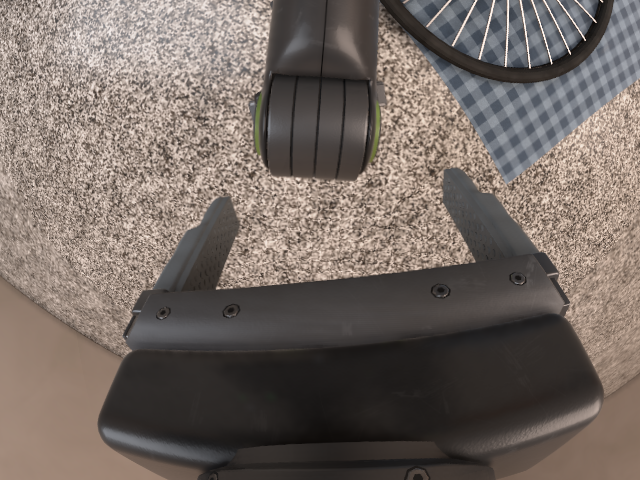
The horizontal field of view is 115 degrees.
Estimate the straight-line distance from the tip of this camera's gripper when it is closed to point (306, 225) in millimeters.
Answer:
617

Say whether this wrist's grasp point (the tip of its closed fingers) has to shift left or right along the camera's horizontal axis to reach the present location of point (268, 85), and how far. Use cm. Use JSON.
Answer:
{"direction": "left", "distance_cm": 3.8}

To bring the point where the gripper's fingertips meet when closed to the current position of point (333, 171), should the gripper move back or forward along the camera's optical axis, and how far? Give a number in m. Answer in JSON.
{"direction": "forward", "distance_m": 0.019}

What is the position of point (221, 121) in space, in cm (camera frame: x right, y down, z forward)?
(-21.2, -25.5, 63.0)

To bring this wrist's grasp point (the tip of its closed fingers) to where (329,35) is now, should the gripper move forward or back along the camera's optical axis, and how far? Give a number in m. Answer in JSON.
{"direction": "back", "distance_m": 0.019}

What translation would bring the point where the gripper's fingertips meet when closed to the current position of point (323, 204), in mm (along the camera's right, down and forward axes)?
(-1, -61, 580)

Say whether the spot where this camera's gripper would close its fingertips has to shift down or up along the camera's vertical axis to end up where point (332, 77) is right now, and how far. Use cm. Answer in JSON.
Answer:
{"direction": "up", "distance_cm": 6.9}

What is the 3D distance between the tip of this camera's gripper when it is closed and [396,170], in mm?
562

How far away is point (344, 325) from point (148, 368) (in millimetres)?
46

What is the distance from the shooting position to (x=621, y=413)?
1.41 m

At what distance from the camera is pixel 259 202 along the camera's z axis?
744mm

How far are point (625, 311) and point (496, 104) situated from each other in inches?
51.00

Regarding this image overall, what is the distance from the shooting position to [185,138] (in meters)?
0.65

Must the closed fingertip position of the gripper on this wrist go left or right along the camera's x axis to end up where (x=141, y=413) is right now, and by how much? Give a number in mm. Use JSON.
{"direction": "left", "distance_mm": 46}

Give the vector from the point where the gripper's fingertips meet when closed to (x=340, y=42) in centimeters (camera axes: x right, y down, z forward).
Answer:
(0.2, -8.3, -1.6)

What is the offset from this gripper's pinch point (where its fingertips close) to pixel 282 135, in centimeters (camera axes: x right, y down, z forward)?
(-2.9, -3.4, 0.1)

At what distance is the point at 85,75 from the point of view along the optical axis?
21.46 inches

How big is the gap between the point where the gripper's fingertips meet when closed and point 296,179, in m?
0.56

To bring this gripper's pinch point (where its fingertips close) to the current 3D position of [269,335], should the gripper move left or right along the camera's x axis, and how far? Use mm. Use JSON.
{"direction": "left", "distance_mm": 20}

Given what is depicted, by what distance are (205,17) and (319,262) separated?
0.65 m
